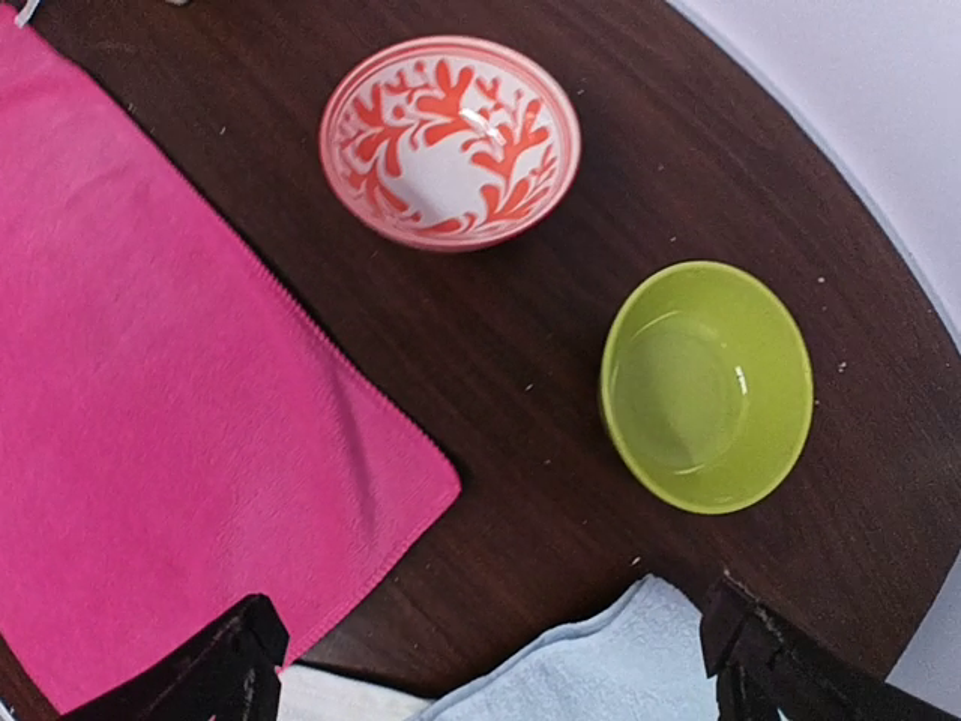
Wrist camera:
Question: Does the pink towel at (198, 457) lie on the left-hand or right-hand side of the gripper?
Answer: Left

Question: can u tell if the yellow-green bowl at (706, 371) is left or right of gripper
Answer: Right

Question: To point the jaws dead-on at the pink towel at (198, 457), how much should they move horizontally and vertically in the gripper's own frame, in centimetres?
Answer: Left by 14.7 cm, down by 4.9 cm

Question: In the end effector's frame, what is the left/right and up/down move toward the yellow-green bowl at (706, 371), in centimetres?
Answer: Right by 11.3 cm, down by 2.1 cm

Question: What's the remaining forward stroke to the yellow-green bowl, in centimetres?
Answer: 16.5 cm

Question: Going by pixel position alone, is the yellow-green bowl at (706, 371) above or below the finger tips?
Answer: Above

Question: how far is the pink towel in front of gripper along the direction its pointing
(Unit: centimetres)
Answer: 12.2 cm

